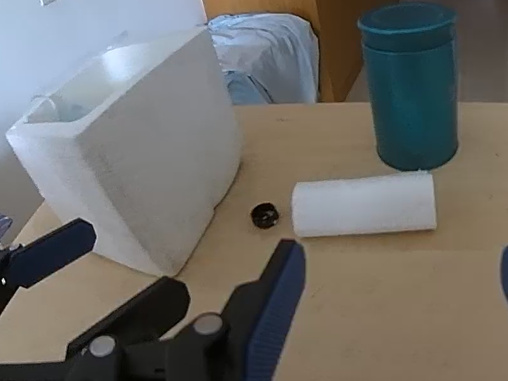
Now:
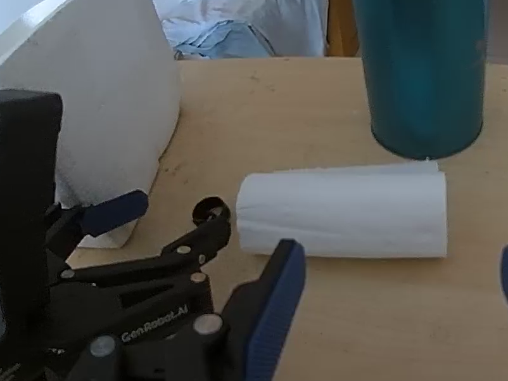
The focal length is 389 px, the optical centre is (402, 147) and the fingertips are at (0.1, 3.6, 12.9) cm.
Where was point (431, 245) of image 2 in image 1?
[424, 222]
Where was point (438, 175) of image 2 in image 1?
[427, 179]
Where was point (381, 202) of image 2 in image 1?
[389, 194]
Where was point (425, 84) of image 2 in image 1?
[415, 117]
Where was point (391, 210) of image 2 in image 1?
[397, 199]
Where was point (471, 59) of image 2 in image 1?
[446, 100]
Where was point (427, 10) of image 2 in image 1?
[416, 70]
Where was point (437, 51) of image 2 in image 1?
[423, 97]
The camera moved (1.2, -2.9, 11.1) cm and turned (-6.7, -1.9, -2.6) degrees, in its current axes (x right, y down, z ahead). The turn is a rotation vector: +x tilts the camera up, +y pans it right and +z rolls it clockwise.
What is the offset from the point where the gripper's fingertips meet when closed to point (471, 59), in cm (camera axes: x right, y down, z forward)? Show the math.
Match in image 1: (446, 100)
Lens distortion: small
Without the rotation = (446, 100) rotated by (6.7, 1.9, 2.6) degrees = (463, 55)
Shift in x = 463 - 471 = -8 px, too small to triangulate
Depth by eye ~ 23.0 cm
Right of the camera ~ 4.2 cm
Down from the camera ~ -5.3 cm
From the fingertips = (right, down, depth) - fingertips = (4.2, -5.3, 23.0) - (0.1, 3.6, 12.9) = (4.1, -8.9, 10.1) cm
If I closed now, would that point be between the fingertips? no
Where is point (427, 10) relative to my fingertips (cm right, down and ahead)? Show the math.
Match in image 1: (416, 70)
Lens distortion: too large to triangulate
Depth by eye ~ 19.8 cm
Right of the camera ~ 1.3 cm
Down from the camera ~ -7.3 cm
From the fingertips = (right, down, depth) - fingertips = (1.3, -7.3, 19.8) - (0.1, 3.6, 12.9) = (1.2, -10.9, 6.9) cm
If I closed now, would that point be between the fingertips? no
